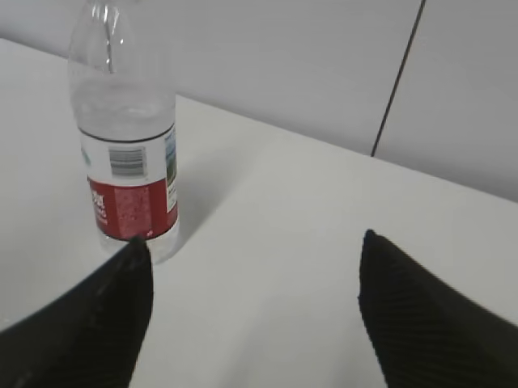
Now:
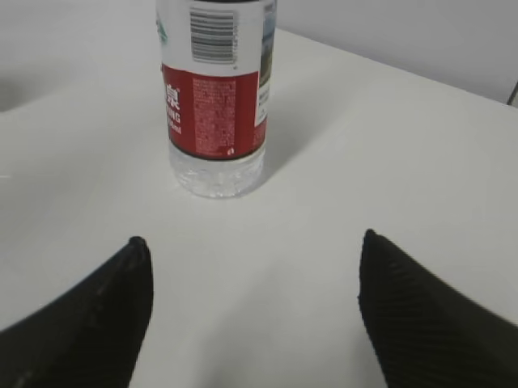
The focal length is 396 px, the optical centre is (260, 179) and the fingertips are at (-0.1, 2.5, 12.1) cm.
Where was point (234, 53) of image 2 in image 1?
[144, 170]
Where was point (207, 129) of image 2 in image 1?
[128, 221]
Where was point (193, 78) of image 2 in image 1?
[114, 189]
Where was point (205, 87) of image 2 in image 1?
[124, 194]
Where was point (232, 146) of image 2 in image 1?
[151, 229]
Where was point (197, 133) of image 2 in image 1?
[121, 224]
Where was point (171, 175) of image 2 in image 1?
[101, 250]
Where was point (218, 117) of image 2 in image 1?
[136, 212]
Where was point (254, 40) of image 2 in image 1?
[159, 159]
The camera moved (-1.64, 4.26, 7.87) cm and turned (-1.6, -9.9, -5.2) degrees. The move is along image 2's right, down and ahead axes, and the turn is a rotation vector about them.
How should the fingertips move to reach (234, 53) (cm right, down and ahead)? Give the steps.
Same point in image 1: (144, 170)
Lens distortion: small
Corrected for the turn = (144, 170) rotated by (1.6, 9.9, 5.2) degrees = (217, 152)
Disparity in y = 152 - 53 = 99 px
Pixels from centre = 152 - 179 = -27 px
Depth = (focal length · move down - pixels from centre · move ahead) / disparity = (396 · 4.26 - (-27) · 7.87) / 99 = (1686.96 - (-212.49)) / 99 = 1899.45 / 99 = 19.2 cm
Right of the camera = (x - centre x) · depth / focal length = (234 - 260) · 19.2 / 396 = -1.3 cm
Down from the camera = (y - centre y) · depth / focal length = (53 - 179) · 19.2 / 396 = -6.1 cm
Offset = (right, down, depth) - fingertips = (-1.3, -6.1, 19.2) - (-0.1, 2.5, 12.1) = (-1.2, -8.6, 7.1) cm
If I closed now, would that point be between the fingertips? no
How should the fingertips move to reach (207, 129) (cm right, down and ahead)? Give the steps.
Same point in image 1: (128, 221)
Lens distortion: small
Corrected for the turn = (128, 221) rotated by (1.6, 9.9, 5.2) degrees = (198, 200)
Disparity in y = 200 - 129 = 71 px
Pixels from centre = 200 - 179 = 21 px
Depth = (focal length · move down - pixels from centre · move ahead) / disparity = (396 · 4.26 - 21 · 7.87) / 71 = (1686.96 - 165.27) / 71 = 1521.69 / 71 = 21.4 cm
Right of the camera = (x - centre x) · depth / focal length = (207 - 260) · 21.4 / 396 = -2.9 cm
Down from the camera = (y - centre y) · depth / focal length = (129 - 179) · 21.4 / 396 = -2.7 cm
Offset = (right, down, depth) - fingertips = (-2.9, -2.7, 21.4) - (-0.1, 2.5, 12.1) = (-2.8, -5.2, 9.3) cm
If I closed now, would that point be between the fingertips? no
